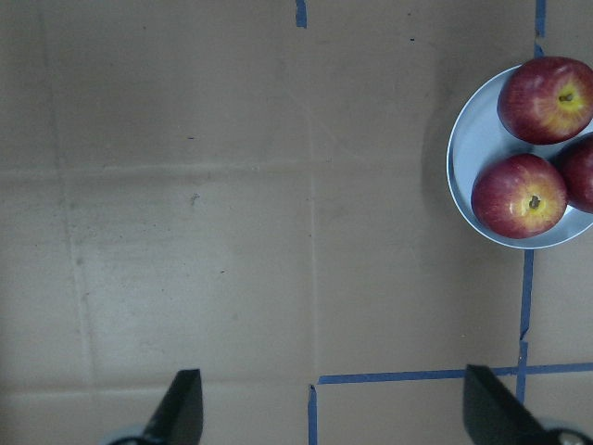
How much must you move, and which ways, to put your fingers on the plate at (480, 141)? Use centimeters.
16.9 centimeters right, then 11.2 centimeters up, then 28.9 centimeters forward
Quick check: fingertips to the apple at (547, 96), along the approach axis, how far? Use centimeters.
22.4 centimeters
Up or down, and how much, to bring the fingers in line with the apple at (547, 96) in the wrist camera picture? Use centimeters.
14.4 centimeters up
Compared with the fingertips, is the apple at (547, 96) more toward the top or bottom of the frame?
Top
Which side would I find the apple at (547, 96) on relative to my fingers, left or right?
Right
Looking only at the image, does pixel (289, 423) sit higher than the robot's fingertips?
No
